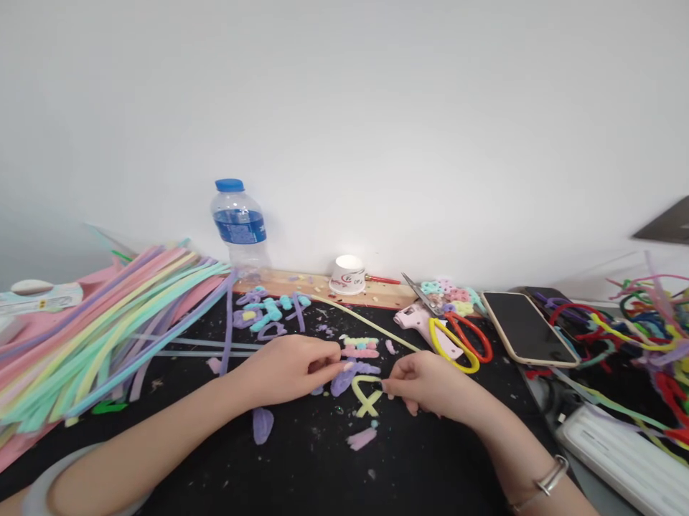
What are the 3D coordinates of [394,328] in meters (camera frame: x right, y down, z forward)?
(0.080, 0.147, 0.347)

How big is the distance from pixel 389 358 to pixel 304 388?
0.126 metres

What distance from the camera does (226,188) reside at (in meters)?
0.305

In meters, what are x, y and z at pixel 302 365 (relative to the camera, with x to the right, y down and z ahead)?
(-0.041, 0.144, 0.231)

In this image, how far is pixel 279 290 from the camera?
0.419 m

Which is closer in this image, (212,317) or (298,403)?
(298,403)

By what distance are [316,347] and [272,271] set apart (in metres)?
0.258

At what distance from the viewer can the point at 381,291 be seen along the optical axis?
0.429 meters

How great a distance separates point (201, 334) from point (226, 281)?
120 millimetres

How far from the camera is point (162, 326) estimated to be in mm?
331

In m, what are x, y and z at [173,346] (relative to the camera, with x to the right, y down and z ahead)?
(-0.220, 0.154, 0.316)

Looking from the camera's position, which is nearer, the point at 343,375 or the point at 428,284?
the point at 343,375

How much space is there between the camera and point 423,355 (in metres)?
0.255

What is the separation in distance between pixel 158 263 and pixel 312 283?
243 millimetres

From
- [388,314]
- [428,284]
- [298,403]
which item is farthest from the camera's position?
[428,284]

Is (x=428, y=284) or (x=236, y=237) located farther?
(x=428, y=284)

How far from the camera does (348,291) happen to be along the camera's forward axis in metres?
0.407

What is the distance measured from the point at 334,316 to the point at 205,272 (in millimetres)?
248

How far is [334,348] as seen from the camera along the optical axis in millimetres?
260

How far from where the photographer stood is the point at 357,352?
295 millimetres

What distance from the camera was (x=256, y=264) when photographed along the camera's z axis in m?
0.465

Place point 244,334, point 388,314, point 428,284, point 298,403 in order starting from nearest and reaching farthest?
point 298,403
point 244,334
point 388,314
point 428,284

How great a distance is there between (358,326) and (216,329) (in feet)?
0.665
